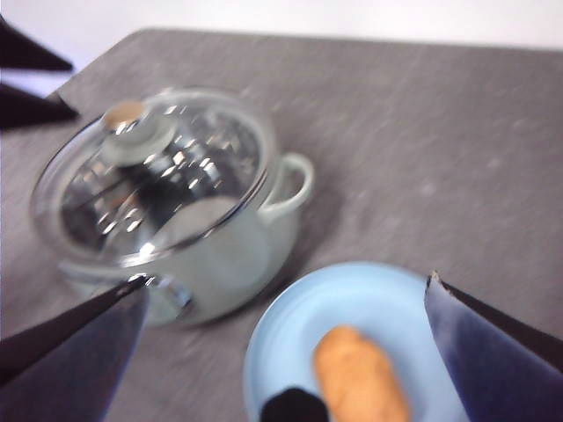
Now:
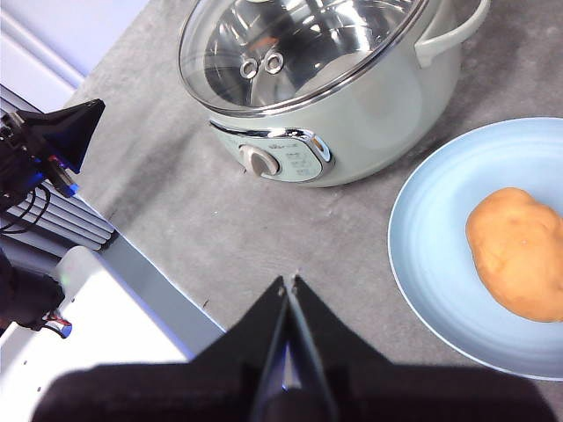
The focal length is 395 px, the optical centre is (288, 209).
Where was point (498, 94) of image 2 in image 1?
[330, 241]
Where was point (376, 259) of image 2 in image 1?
[234, 402]
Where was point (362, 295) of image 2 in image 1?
out of view
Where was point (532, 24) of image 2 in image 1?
[351, 187]
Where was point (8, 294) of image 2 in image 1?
out of view
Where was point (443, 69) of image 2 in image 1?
[285, 224]
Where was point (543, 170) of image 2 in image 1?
[367, 306]
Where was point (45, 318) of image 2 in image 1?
out of view
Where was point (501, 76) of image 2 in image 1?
[332, 226]
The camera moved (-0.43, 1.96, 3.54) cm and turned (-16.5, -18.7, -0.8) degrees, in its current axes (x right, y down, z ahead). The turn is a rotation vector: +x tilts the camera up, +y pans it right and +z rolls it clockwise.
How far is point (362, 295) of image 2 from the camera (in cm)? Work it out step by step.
Same point in image 1: out of view, so can't triangulate
Depth: about 34.6 cm
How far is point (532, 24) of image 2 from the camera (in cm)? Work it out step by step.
Same point in image 1: (351, 187)
Lens distortion: small
With the camera's turn undone = (351, 187) rotated by (16.5, 18.7, 0.8) degrees = (508, 58)
Parallax in y = 58 - 24 = 34 px
Pixels from centre = 58 - 209 = -151 px
Depth = (focal length * move down - pixels from centre * move ahead) / parallax = (395 * 1.96 - (-151) * 3.54) / 34 = (774.2 - (-534.54)) / 34 = 1308.74 / 34 = 38.5 cm
